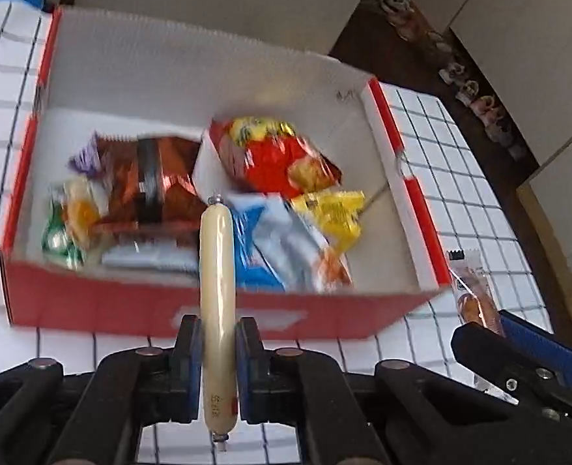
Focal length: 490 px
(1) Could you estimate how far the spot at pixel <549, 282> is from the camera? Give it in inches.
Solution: 74.9 in.
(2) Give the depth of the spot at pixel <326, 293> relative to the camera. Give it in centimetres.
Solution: 27.4 cm.
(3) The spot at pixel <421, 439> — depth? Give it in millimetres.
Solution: 72 mm.
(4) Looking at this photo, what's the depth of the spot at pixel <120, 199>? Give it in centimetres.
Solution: 28.8 cm.
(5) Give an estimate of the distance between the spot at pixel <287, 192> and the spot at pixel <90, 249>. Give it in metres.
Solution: 0.167 m.
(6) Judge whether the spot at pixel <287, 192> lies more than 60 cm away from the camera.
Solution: No.
